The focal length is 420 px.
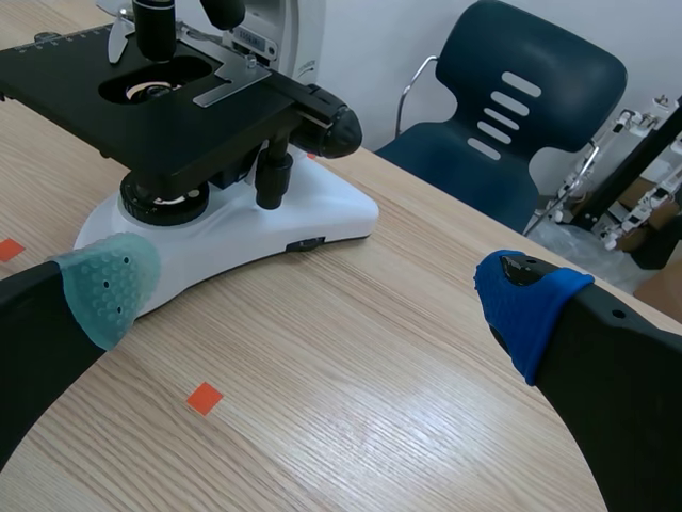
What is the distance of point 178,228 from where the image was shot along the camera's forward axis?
316mm

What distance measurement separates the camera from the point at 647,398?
2.61 inches

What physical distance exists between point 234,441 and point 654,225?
1.923 meters

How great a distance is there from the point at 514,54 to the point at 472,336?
35.14 inches

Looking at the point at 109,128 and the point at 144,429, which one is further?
the point at 144,429

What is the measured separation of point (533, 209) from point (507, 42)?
43.1 cm

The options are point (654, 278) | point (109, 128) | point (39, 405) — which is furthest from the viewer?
point (654, 278)

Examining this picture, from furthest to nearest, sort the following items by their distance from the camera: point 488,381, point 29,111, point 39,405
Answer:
point 29,111, point 488,381, point 39,405

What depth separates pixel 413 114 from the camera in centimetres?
126.7

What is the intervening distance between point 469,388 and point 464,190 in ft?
2.775

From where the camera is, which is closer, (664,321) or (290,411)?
(290,411)

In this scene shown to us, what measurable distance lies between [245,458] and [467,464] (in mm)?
172

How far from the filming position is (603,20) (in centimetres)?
118.0

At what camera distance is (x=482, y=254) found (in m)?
0.495

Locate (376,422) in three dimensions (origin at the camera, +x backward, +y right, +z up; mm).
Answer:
(-332, 23, -135)

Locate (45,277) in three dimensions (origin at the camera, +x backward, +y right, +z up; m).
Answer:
(-0.079, -0.058, -0.005)

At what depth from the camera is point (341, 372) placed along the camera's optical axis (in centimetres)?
35.2

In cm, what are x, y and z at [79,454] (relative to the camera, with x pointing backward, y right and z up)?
(-26.8, -17.5, -13.1)

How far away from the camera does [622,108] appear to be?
138.8 cm

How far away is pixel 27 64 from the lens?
23.0 cm

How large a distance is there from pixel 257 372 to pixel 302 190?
0.565 feet

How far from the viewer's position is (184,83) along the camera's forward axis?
0.282 metres

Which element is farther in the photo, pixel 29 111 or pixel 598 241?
pixel 598 241
